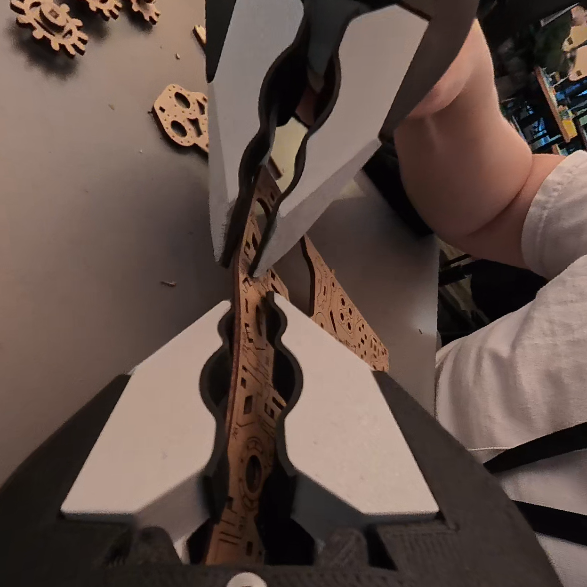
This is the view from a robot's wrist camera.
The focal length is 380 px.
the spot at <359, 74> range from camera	6 in.
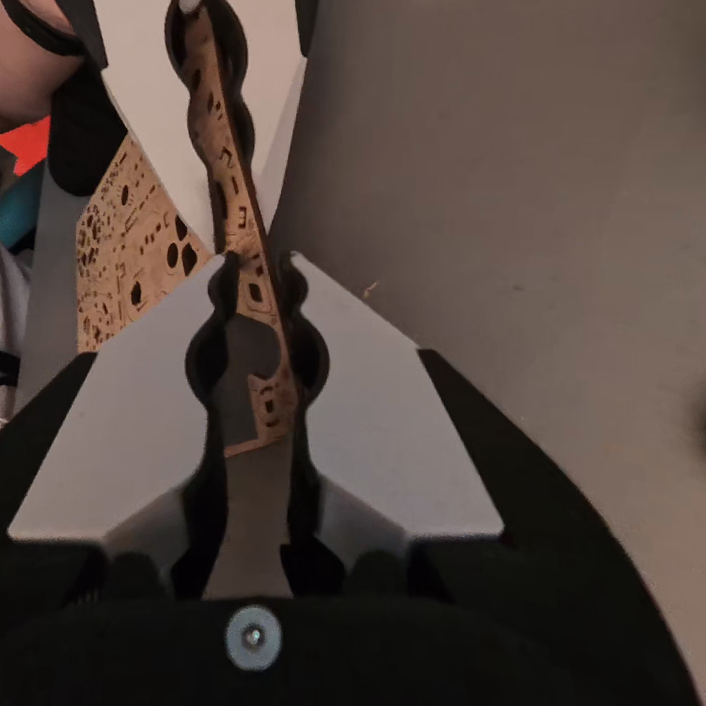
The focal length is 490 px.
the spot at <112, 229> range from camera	9 in.
